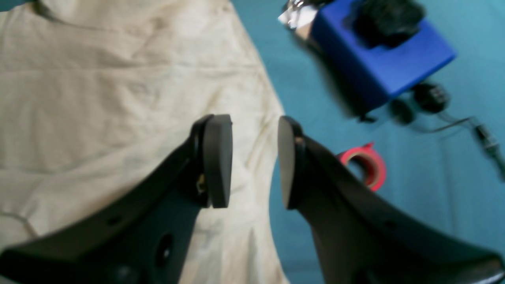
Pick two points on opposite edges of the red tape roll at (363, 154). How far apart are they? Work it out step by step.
Real size ≈ 4.4 cm
Edge pixels: (353, 148), (384, 180)
Size in the image = √((384 - 353)² + (180 - 148)²) = 45 px
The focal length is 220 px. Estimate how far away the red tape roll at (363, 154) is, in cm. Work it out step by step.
Depth = focal length · real size / size in the image = 220 · 4.4 / 45 = 21.5 cm
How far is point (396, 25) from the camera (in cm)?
20.2
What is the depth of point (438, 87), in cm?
23.1
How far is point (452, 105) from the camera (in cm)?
25.7
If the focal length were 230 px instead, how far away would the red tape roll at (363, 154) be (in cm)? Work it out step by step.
Depth = focal length · real size / size in the image = 230 · 4.4 / 45 = 22.5 cm
